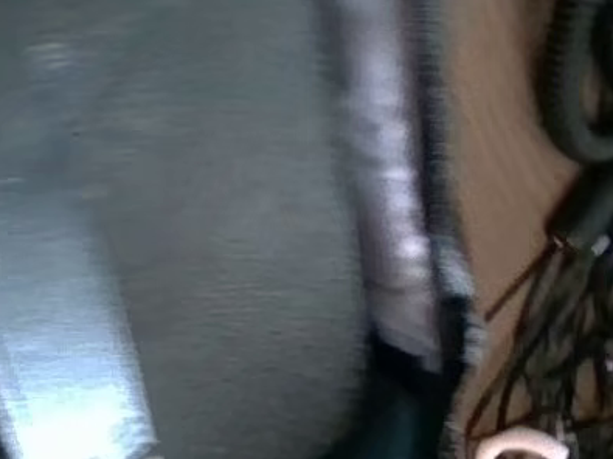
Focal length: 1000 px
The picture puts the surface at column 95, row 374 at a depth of 0.177 metres.
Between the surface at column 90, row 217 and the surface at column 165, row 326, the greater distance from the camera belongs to the surface at column 165, row 326.
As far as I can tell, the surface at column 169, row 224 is 0.184 metres from the camera.
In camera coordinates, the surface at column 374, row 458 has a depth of 0.260 metres.
